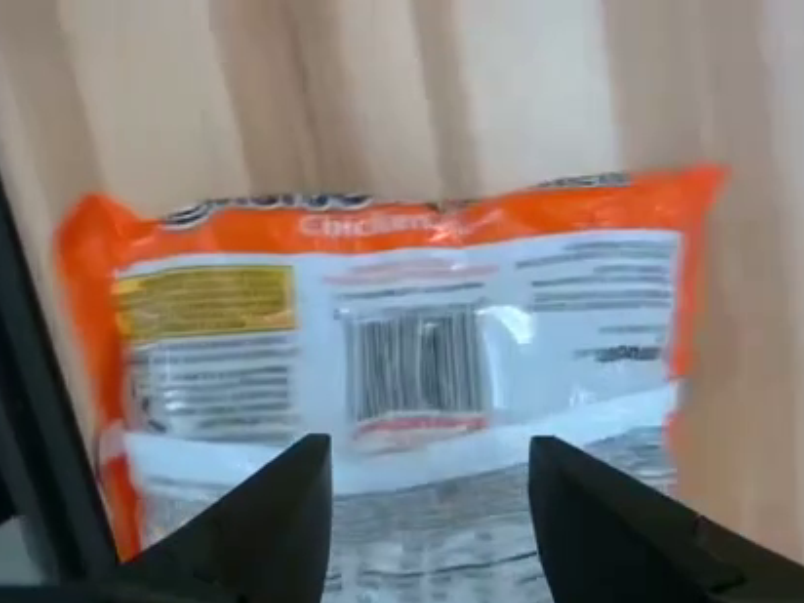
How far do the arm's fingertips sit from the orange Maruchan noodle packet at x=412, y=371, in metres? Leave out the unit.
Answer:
0.030
